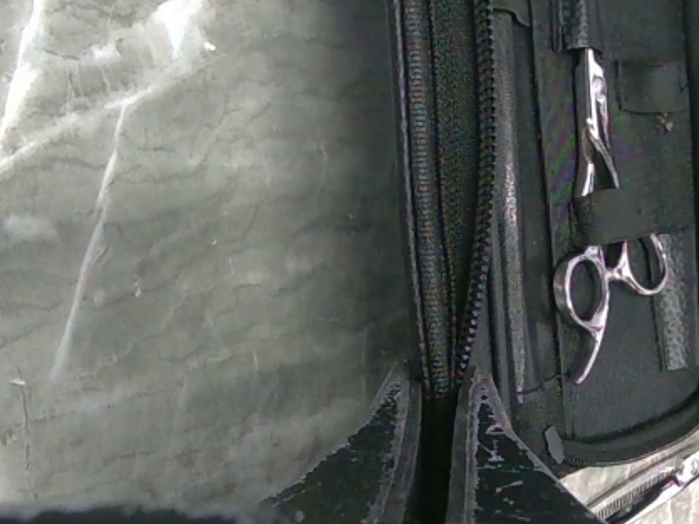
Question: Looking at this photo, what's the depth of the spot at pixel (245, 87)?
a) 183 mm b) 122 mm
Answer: a) 183 mm

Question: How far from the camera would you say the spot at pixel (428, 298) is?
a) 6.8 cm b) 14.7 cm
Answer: b) 14.7 cm

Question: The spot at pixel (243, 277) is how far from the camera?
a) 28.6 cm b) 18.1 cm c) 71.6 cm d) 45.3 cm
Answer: b) 18.1 cm

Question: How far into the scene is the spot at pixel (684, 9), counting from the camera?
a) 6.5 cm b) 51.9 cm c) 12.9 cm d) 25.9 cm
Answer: d) 25.9 cm

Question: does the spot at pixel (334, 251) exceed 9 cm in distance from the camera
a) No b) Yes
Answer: b) Yes

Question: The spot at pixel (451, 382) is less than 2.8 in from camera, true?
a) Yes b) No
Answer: b) No

